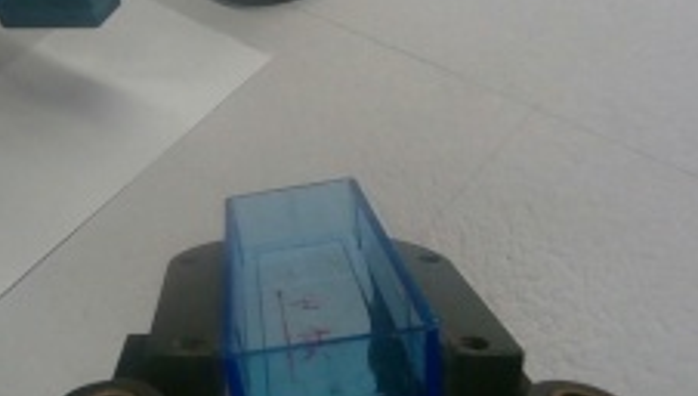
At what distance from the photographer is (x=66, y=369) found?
19.6 centimetres

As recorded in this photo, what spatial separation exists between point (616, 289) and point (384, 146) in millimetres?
87

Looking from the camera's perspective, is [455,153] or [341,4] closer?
[455,153]

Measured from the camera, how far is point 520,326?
197 mm

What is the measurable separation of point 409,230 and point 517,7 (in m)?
0.115

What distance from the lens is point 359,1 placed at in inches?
11.62

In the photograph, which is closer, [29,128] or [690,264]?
[690,264]

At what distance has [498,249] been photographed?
21.4 cm

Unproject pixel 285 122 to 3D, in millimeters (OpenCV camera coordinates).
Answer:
(-24, -28, 255)

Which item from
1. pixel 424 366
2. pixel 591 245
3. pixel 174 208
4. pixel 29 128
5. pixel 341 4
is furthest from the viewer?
pixel 341 4

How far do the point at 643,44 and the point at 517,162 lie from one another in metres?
0.071

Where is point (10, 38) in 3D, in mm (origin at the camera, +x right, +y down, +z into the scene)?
(-160, -76, 304)

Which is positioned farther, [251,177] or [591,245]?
[251,177]

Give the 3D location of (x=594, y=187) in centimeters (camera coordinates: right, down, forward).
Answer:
(7.6, -0.3, 22.6)

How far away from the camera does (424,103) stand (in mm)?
254

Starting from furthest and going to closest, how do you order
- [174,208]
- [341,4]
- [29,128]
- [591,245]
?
[341,4] → [29,128] → [174,208] → [591,245]

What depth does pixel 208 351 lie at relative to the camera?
7.4 cm

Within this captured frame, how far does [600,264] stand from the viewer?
208 mm

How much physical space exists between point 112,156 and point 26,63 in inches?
3.23

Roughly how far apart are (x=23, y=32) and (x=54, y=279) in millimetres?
149

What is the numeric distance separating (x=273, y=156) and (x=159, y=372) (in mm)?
176

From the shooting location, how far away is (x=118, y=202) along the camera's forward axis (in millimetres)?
237

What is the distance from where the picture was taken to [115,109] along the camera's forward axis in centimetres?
26.8
